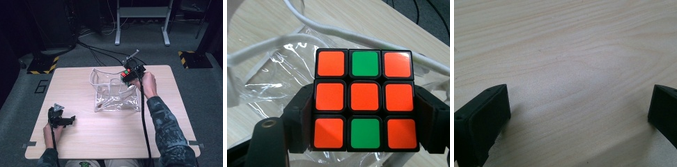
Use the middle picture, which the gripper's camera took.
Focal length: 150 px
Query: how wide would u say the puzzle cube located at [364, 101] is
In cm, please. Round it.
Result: 5 cm
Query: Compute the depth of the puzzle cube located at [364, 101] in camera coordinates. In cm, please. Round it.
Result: 8 cm
